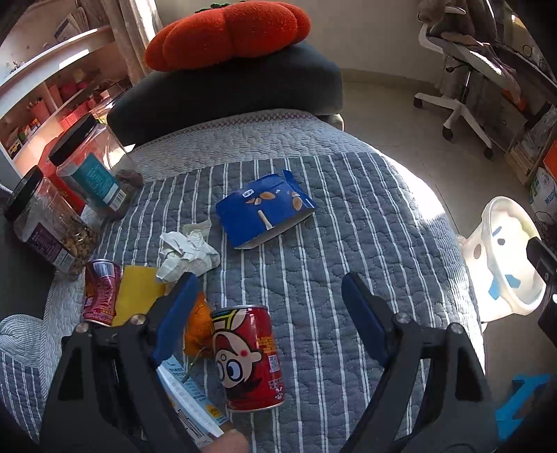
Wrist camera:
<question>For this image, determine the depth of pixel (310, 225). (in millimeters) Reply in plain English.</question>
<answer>Pixel (310, 225) is at a depth of 237mm.</answer>
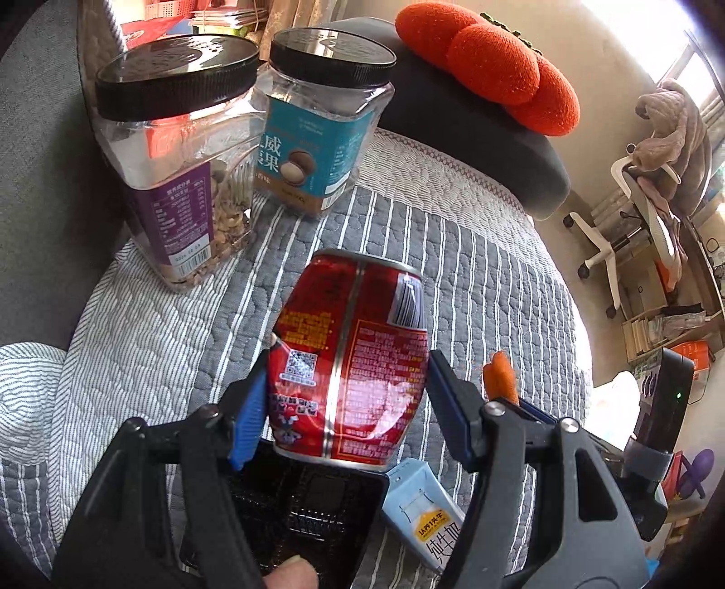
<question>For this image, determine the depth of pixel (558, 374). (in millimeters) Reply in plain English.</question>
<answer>Pixel (558, 374) is at a depth of 277mm.</answer>
